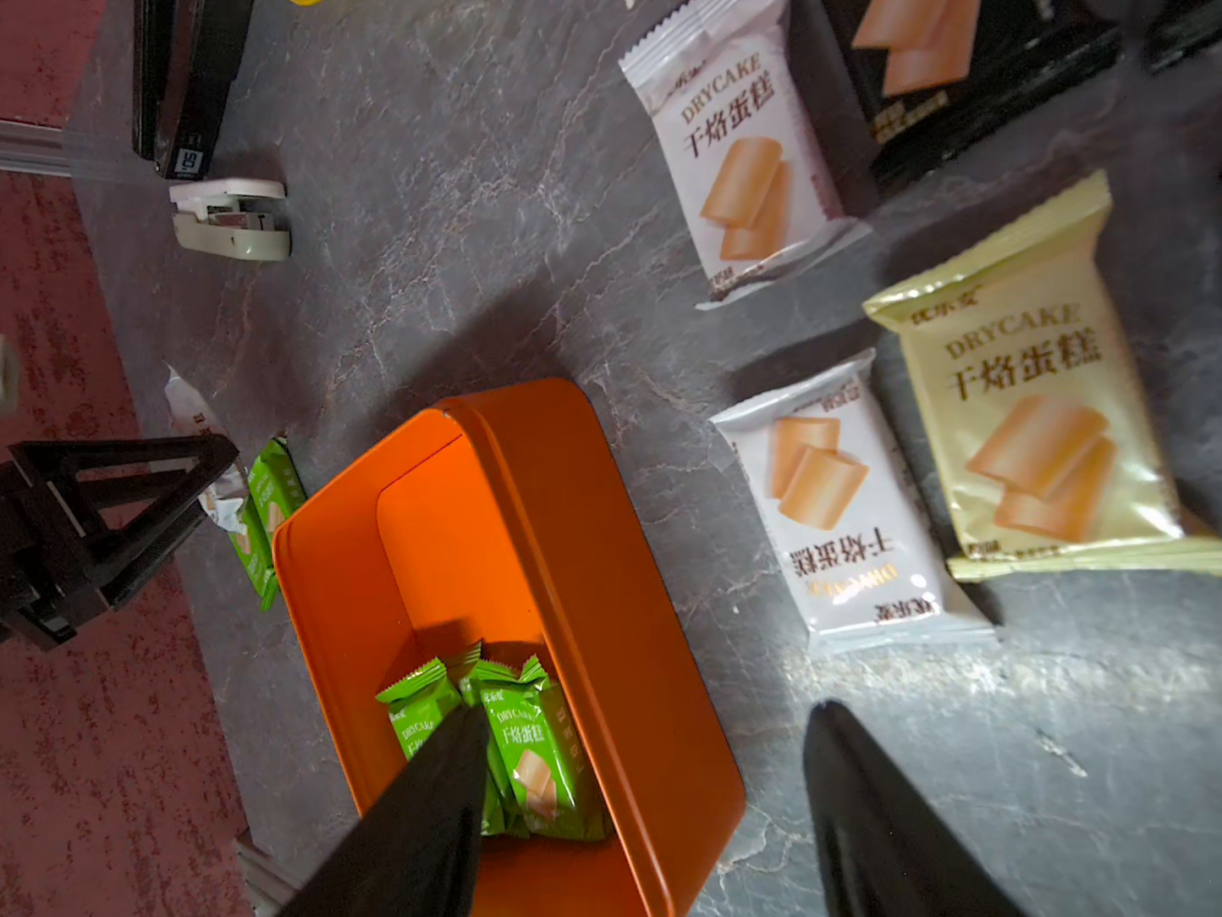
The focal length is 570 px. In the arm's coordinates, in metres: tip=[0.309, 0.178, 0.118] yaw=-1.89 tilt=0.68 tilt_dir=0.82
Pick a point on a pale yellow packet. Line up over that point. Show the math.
Pale yellow packet: at (1042, 412)
Spot straight below the gripper: (832, 547)
Offset right in the image ≈ 0.046 m
Offset up in the image ≈ 0.044 m
Image right, in the arm's axes = (cos(yaw), sin(yaw)) = (cos(-1.89), sin(-1.89)) = (-0.314, -0.949)
Image up, in the arm's axes = (-sin(yaw), cos(yaw)) = (0.949, -0.314)
Move = offset right × image right + offset up × image up = 0.046 × (-0.314, -0.949) + 0.044 × (0.949, -0.314) = (0.027, -0.057) m
Goal = tip + move = (0.309, 0.178) + (0.027, -0.057) = (0.336, 0.121) m
Distance to move = √(0.027² + (-0.057)²) = 0.063 m
Lined up to begin with (within 0.02 m)? 0.063 ≥ 0.02, so no
